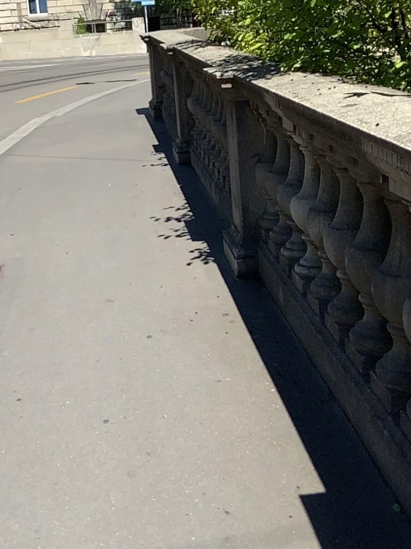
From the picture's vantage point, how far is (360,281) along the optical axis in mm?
2570

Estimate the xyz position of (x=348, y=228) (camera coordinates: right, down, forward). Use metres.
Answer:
(0.50, -0.16, 2.87)

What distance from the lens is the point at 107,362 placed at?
3.39 m

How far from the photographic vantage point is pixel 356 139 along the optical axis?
7.41 feet

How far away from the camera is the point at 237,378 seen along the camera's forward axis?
3.18 m

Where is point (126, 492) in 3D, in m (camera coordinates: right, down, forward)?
(-0.24, 0.64, 2.48)

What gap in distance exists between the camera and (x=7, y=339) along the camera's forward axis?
145 inches

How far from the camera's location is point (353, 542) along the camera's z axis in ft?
7.23

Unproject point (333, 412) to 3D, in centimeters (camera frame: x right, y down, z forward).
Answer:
(43, 46, 284)

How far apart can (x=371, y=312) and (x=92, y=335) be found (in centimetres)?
152

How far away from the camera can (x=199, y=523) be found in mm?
2325

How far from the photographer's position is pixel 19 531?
2.33 metres

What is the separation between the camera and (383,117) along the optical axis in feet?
6.97

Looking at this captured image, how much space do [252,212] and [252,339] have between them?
0.85 m
